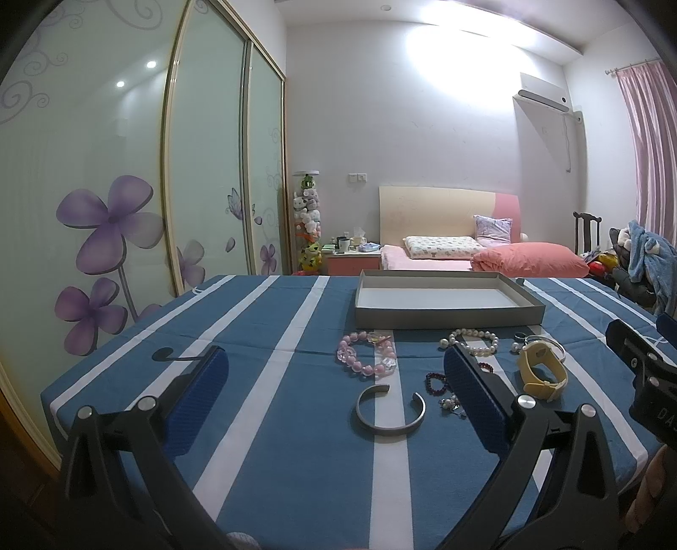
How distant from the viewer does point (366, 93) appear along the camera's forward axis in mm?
2027

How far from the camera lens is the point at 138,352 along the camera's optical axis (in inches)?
11.47

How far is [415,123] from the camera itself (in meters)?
2.061

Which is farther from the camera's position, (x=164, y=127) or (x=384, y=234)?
(x=384, y=234)

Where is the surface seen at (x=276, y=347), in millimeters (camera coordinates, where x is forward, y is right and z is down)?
(330, -82, 96)

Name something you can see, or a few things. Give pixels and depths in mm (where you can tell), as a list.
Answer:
- open silver metal cuff bangle (390, 409)
- blue-and-white striped tabletop (262, 423): 202 mm

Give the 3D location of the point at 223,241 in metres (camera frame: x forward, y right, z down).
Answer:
(1.349, -0.639, -0.193)

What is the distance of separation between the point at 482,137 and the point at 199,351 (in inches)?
108.67

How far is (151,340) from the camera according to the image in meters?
0.327

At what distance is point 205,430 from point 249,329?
20.6 centimetres

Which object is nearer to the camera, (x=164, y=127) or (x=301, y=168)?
(x=164, y=127)

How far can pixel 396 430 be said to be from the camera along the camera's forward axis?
18.7 cm

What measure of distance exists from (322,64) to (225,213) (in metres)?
1.922

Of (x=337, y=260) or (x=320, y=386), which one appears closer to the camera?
(x=320, y=386)

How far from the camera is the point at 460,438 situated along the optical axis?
171 mm

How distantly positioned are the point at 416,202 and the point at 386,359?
218.0cm

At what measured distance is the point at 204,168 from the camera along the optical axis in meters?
1.100

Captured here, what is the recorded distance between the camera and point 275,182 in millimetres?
2082
